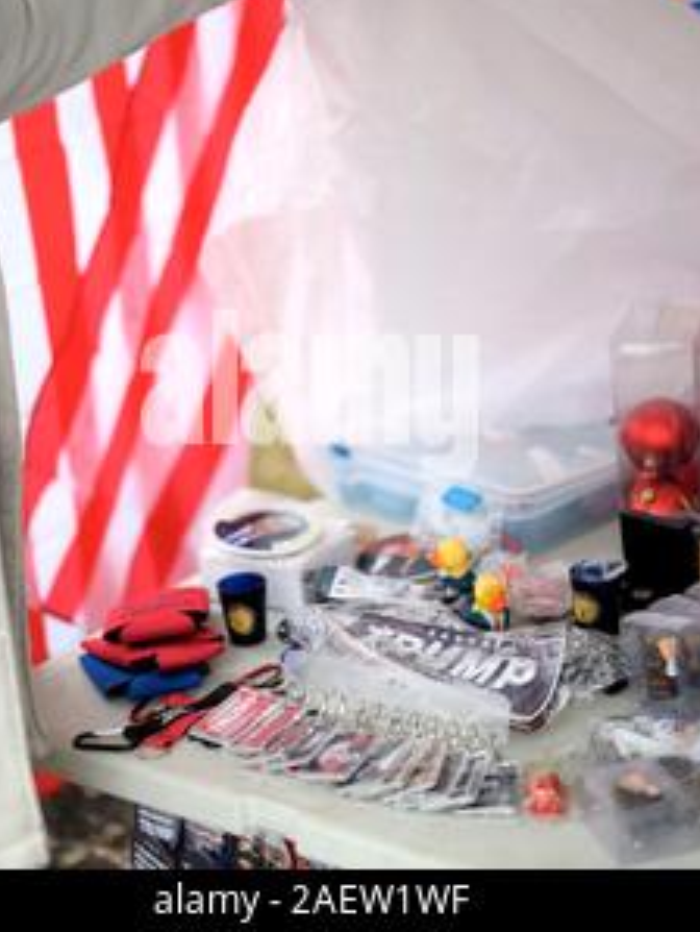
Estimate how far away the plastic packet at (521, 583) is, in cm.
165.9
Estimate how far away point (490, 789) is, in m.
1.307
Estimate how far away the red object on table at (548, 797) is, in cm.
128.1
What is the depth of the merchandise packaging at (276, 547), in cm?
177.3
